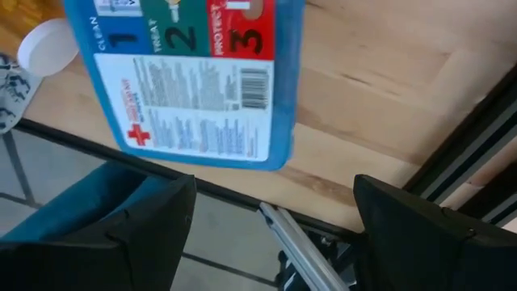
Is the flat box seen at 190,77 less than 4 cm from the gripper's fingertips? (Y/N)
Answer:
N
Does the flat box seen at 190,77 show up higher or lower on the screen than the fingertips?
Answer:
higher
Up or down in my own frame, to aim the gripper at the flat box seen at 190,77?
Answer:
up
